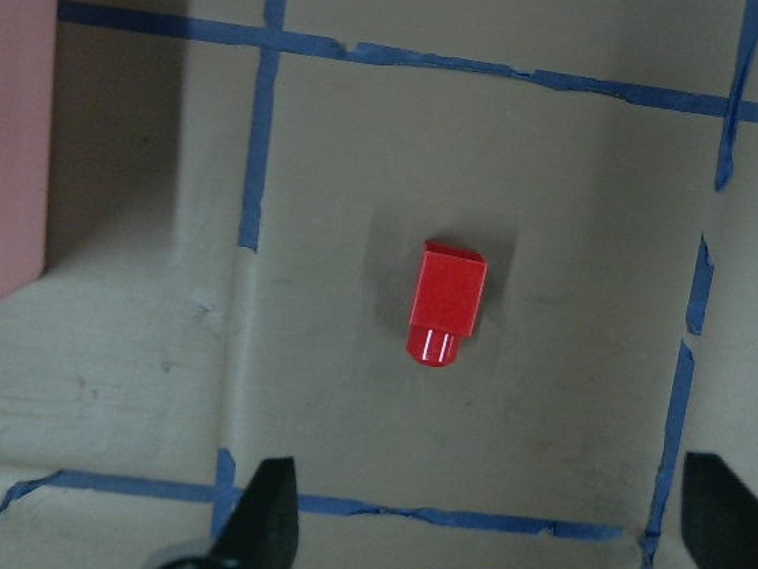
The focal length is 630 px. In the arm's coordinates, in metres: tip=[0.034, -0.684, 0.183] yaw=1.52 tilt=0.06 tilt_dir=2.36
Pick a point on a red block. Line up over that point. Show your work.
Red block: at (446, 302)
Where the gripper would land: (452, 342)
Offset right in the image ~ -0.003 m
Offset up in the image ~ 0.021 m
Image right, in the arm's axes = (cos(yaw), sin(yaw)) = (cos(1.52), sin(1.52)) = (0.051, 0.999)
Image up, in the arm's axes = (-sin(yaw), cos(yaw)) = (-0.999, 0.051)
Move = offset right * image right + offset up * image up = -0.003 * (0.051, 0.999) + 0.021 * (-0.999, 0.051) = (-0.021, -0.002) m
Goal = tip + move = (0.034, -0.684) + (-0.021, -0.002) = (0.013, -0.686) m
Length of the move = sqrt((-0.021)**2 + (-0.002)**2) = 0.021 m
Lined up to begin with (within 0.02 m)? 0.021 >= 0.02, so no
